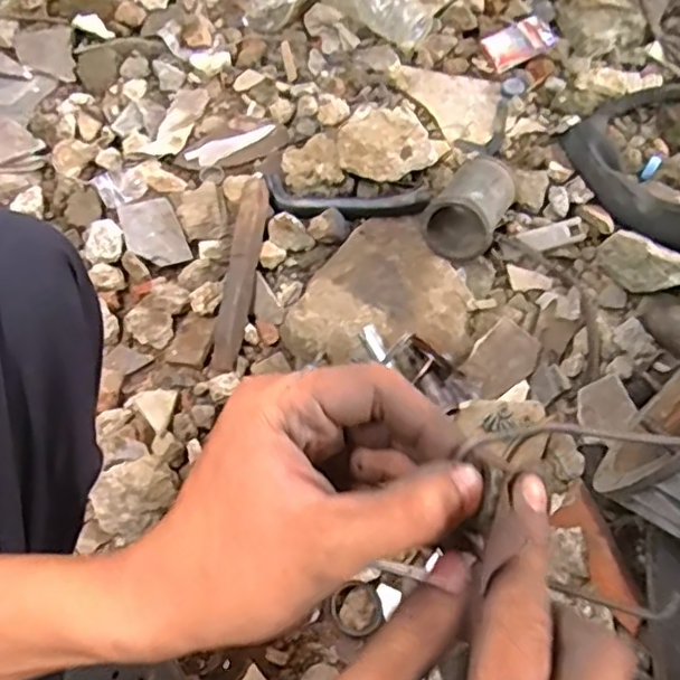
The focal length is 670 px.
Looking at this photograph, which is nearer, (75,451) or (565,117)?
(75,451)

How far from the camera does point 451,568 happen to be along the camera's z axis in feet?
0.717

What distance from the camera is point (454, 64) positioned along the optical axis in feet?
2.982

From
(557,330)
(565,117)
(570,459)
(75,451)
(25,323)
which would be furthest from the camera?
(565,117)

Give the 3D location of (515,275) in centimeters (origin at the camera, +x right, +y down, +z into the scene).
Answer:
(20.6, -7.6, 78.8)

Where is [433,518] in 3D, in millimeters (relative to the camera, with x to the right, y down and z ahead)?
(27, 53, 198)

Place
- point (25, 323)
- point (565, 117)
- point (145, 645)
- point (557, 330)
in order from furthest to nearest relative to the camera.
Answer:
point (565, 117), point (557, 330), point (25, 323), point (145, 645)

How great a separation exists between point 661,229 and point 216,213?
521 millimetres

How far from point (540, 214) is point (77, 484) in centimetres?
64.1

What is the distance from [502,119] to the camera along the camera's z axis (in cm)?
87.4

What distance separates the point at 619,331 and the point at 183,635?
0.668 metres

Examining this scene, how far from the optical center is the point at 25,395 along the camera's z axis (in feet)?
1.090

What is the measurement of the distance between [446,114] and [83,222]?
0.481 meters

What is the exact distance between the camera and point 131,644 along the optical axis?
0.216m

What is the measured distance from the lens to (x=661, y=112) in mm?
854

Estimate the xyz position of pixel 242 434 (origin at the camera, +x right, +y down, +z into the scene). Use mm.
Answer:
(-31, 30, 216)

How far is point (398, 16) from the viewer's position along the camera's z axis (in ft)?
2.818

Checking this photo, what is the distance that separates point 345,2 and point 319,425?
834 millimetres

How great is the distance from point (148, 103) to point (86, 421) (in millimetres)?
626

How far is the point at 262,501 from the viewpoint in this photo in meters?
0.209

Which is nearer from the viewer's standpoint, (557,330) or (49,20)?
(557,330)

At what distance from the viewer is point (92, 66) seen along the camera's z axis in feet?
2.901

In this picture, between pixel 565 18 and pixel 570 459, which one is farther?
pixel 565 18
